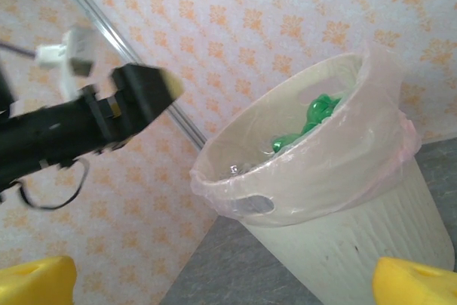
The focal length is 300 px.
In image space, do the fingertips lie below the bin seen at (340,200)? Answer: yes
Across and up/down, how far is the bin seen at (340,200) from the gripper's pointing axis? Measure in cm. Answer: right by 11.4 cm, down by 8.9 cm
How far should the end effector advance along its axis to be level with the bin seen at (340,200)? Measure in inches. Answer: 6.8 in
